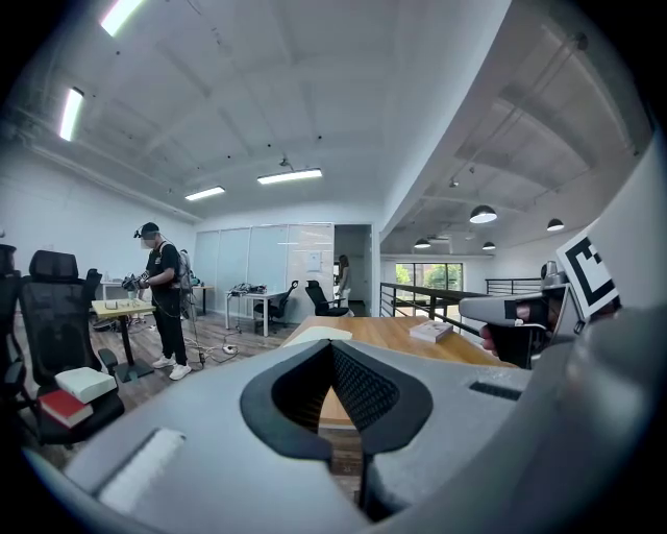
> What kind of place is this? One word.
Office
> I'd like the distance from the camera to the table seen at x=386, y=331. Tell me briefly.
The table seen at x=386, y=331 lies at roughly 3 feet from the camera.
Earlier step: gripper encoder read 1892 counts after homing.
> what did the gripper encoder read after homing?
It read 1892 counts.
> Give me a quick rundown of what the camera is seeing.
It's a fisheye view of a bright room with white walls, wooden tables and black chairs, with part of a grey gripper with black jaws up close. A person in dark clothes and a cap stands on the left holding some equipment, and another person is near a doorway further back. On the right there's a railing, some dome-shaped hanging lamps and a black-and-white square marker.
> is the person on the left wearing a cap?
Yes, they have a dark cap on.
